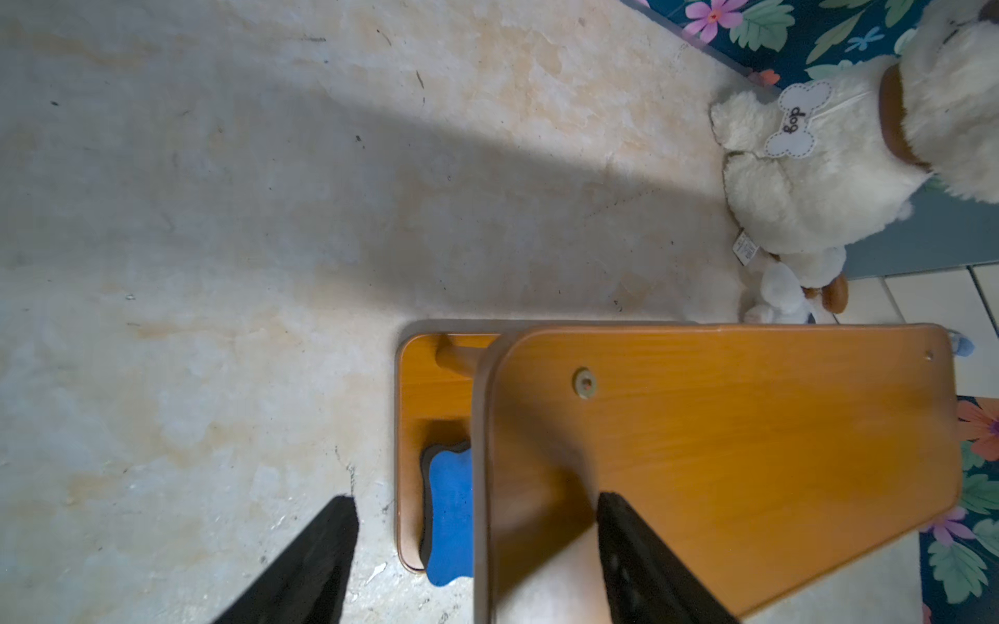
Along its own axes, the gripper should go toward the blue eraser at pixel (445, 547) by 2.1 cm to the left and 11.0 cm down.
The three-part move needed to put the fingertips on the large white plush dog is 29.2 cm to the right, 3.0 cm up and 25.6 cm forward.
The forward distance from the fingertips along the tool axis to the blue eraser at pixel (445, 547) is 5.7 cm.
